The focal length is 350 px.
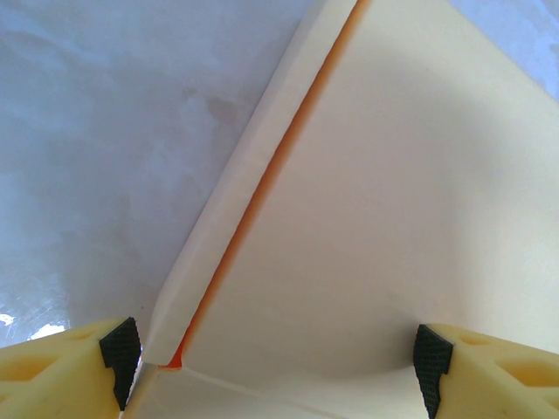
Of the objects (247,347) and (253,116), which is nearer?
(247,347)

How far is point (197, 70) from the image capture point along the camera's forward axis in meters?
0.103

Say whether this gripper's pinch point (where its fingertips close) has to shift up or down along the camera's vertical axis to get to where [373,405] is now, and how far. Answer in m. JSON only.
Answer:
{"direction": "down", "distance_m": 0.019}

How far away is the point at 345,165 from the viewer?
8.5cm

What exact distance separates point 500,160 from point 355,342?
0.066 m

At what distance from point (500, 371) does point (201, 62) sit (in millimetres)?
107

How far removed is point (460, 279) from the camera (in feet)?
0.313

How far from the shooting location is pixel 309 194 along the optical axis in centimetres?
8.3

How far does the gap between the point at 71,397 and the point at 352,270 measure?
0.219 ft

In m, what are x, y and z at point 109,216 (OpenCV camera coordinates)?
(-0.049, 0.001, 0.103)

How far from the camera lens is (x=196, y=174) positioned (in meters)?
0.108

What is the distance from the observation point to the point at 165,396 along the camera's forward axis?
0.080 meters

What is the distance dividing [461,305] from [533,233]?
0.032 meters

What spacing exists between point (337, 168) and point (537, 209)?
6.6 cm

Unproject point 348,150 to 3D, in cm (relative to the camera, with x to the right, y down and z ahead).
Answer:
(1.9, -1.5, 8.5)

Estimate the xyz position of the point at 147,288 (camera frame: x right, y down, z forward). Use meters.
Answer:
(-0.040, 0.024, 0.110)

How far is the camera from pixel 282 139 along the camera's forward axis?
83 mm

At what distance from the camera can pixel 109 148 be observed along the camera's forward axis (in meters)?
0.100

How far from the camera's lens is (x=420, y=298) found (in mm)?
93

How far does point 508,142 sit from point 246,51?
8.2 centimetres

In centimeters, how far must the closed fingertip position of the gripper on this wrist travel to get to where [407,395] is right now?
4.1

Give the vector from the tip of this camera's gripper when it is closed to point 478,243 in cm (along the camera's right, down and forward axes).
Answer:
(5.7, -2.5, 0.3)

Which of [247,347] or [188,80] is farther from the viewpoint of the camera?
[188,80]

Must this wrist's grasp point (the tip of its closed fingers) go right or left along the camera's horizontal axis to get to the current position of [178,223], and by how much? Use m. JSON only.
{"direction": "left", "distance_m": 0.031}
